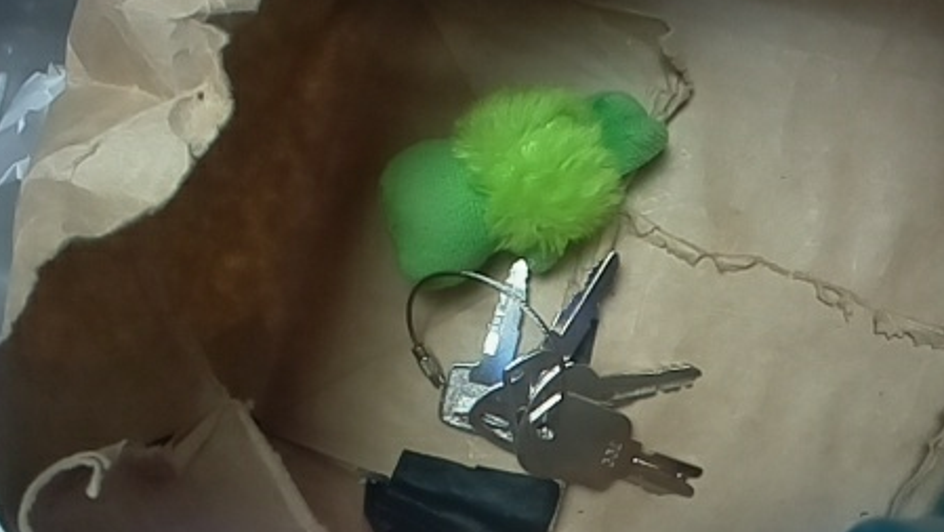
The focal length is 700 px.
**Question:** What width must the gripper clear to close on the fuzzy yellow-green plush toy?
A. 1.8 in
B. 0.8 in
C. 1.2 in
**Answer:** A

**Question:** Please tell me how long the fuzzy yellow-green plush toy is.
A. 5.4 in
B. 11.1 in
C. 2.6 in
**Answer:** C

